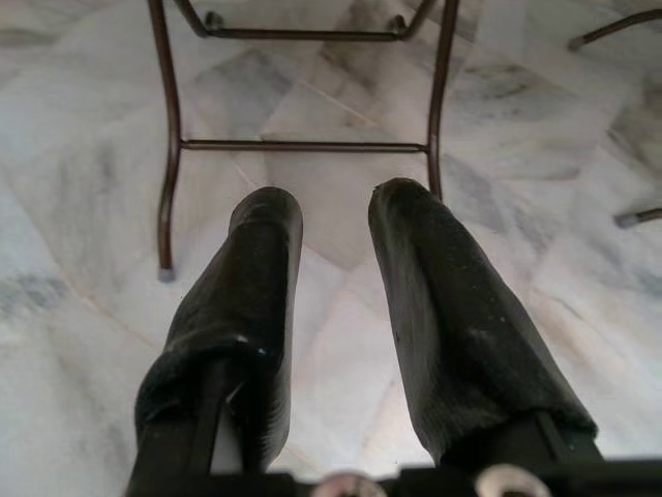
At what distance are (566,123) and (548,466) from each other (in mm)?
963

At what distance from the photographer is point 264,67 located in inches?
35.04

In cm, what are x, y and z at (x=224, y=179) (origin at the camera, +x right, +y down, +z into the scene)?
(-20.0, -12.0, 79.4)

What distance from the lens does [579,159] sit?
833 millimetres

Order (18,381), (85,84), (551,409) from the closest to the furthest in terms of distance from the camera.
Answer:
(551,409) < (18,381) < (85,84)

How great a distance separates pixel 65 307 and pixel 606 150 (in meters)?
1.059

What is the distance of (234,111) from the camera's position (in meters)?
0.851

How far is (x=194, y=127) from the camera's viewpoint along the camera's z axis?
835 mm

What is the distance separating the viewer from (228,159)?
0.810 meters

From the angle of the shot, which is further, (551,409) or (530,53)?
(530,53)

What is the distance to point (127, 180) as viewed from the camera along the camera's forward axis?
79.0 cm

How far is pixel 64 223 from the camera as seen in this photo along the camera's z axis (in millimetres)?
757

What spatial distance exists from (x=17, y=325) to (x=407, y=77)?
86.1 centimetres

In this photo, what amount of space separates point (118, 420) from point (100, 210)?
0.371 meters

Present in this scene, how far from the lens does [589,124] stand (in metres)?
0.860

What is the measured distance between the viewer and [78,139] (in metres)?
0.825

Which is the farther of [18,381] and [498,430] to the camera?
[18,381]

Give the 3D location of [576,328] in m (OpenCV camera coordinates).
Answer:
(0.422, 0.147, 0.708)

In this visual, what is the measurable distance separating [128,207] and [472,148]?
2.205ft

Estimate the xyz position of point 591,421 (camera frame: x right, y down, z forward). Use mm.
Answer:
(46, 31, 72)

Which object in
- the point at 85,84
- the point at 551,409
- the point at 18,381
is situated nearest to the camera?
the point at 551,409

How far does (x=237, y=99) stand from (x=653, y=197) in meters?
0.852
